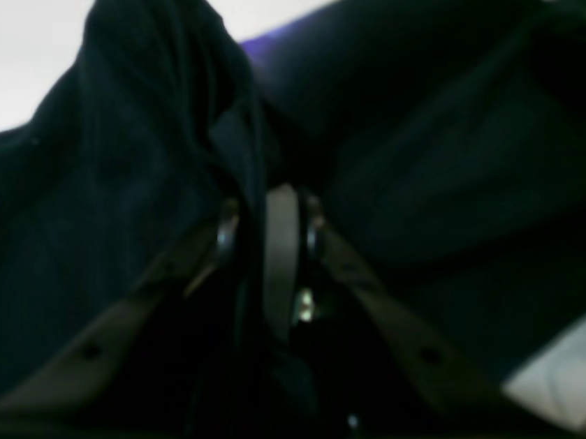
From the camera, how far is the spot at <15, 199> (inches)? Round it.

5

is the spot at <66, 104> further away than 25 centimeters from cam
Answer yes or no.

no

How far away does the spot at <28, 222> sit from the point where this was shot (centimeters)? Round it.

14

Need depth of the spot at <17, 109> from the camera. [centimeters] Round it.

16

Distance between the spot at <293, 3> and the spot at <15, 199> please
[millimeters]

170

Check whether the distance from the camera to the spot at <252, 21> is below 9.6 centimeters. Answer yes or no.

no

